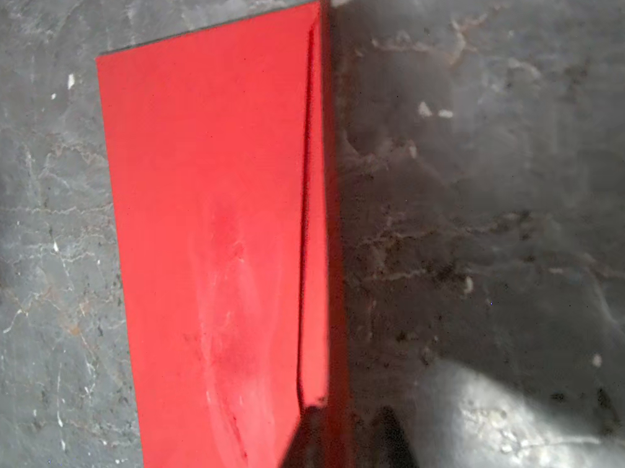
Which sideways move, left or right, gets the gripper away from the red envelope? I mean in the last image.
right
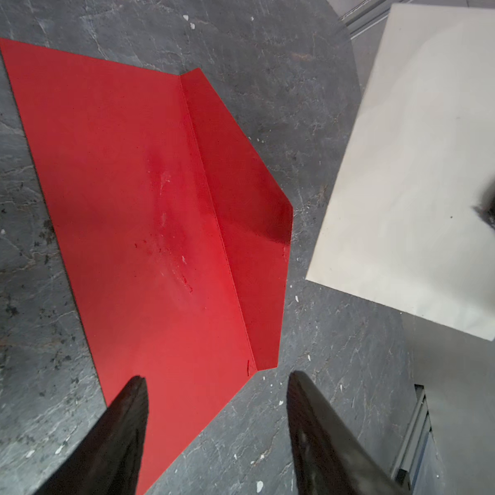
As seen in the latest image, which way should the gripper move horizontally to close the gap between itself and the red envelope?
left
